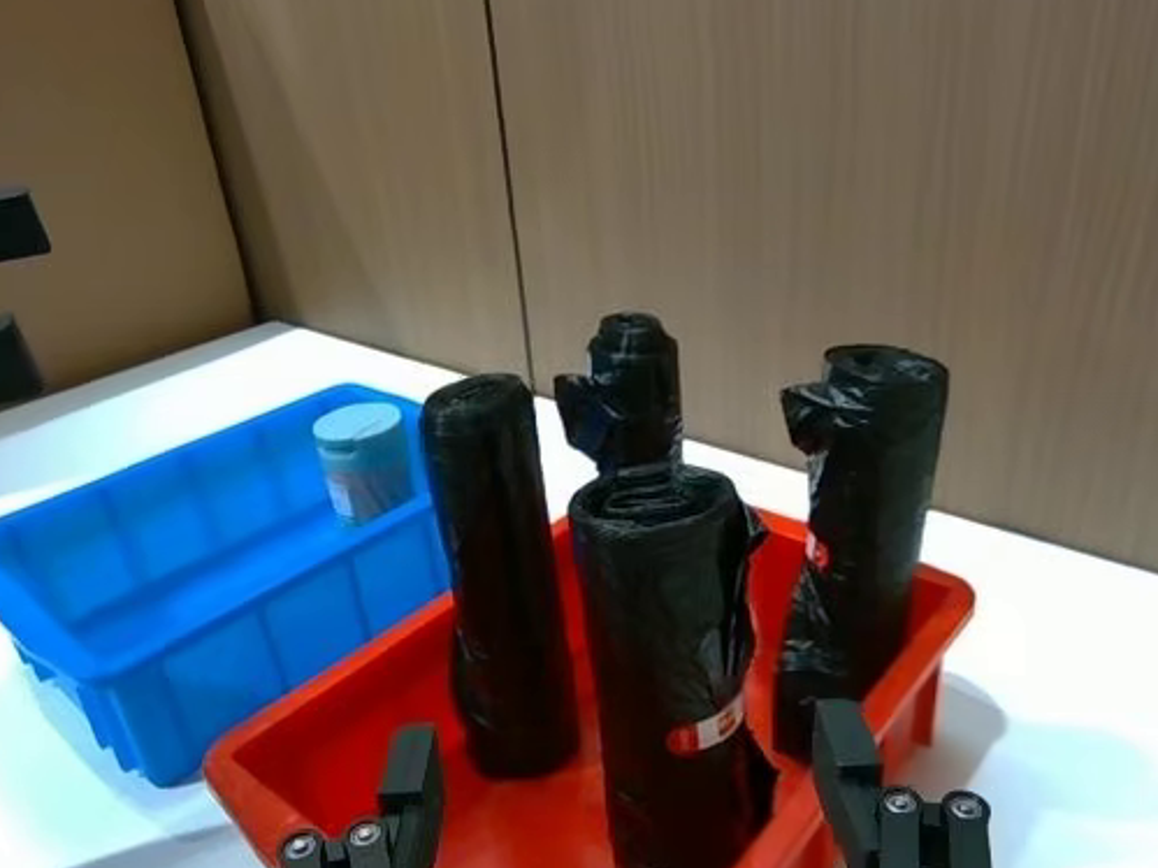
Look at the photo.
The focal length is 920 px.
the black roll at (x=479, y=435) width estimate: 3.8 cm
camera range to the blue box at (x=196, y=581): 52.5 cm
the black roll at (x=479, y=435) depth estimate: 31.1 cm
